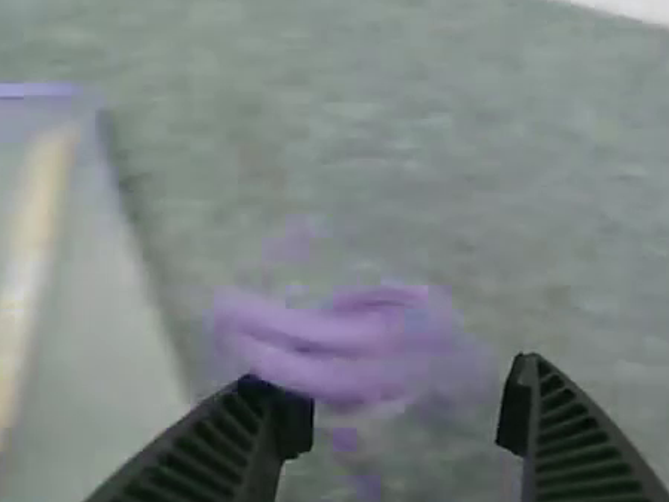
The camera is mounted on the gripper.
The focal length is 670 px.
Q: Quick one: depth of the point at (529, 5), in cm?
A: 45.9
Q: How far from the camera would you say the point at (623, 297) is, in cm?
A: 31.7
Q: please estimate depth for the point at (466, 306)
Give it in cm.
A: 29.5
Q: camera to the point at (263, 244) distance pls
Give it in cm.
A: 29.3
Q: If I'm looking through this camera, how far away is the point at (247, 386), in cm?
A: 11.4
